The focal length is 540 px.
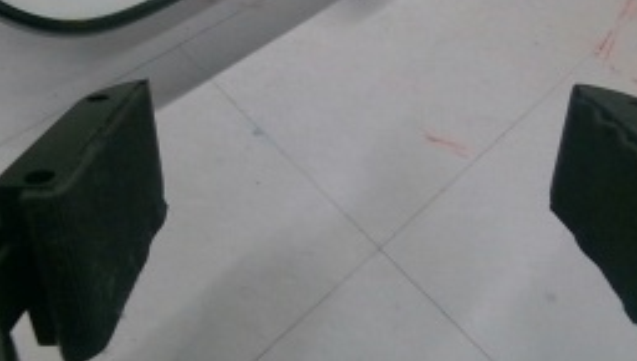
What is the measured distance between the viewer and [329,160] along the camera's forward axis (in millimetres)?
161

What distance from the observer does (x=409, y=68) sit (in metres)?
0.182

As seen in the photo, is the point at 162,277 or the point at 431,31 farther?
the point at 431,31

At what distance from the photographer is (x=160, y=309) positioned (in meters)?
0.135

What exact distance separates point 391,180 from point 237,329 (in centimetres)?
6.1

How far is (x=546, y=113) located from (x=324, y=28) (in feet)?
0.263

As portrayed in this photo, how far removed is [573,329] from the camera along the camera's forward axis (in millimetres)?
143

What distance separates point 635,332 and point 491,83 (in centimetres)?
8.7

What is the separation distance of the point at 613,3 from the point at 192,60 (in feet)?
0.537

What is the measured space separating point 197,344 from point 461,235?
0.253 feet

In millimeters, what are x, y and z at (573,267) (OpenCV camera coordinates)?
(72, 25, 152)

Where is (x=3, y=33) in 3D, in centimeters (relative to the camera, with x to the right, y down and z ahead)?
(-10.2, -4.7, 17.4)

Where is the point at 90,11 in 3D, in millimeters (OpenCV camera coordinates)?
(-58, -43, 136)

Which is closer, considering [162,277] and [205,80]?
[162,277]

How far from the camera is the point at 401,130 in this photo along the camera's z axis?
16.9 cm

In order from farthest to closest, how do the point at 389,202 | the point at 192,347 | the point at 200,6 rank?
the point at 200,6
the point at 389,202
the point at 192,347

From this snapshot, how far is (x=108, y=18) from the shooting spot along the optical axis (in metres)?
0.138

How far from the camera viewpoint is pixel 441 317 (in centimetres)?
14.1

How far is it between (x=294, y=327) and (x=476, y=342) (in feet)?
0.153

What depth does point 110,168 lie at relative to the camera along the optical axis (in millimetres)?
85

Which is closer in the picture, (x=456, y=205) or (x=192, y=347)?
(x=192, y=347)

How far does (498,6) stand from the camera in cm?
20.1

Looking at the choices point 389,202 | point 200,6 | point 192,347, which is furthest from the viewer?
point 200,6
